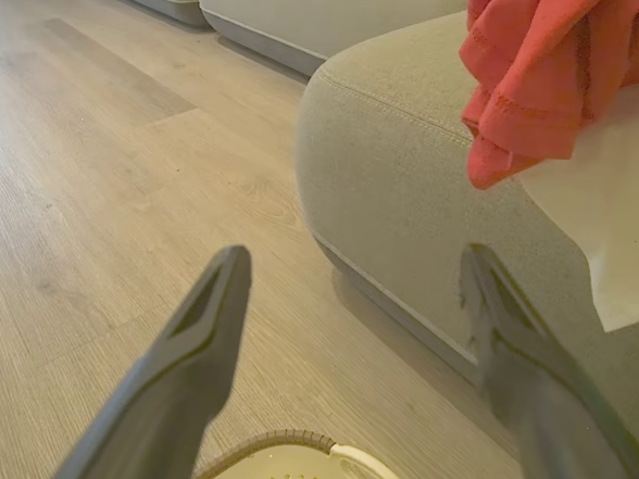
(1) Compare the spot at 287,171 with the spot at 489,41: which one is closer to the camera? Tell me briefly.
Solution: The spot at 489,41, I think.
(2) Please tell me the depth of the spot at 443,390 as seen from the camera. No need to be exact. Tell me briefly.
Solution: That's 65 cm.
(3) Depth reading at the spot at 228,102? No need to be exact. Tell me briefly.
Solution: The depth is 138 cm.
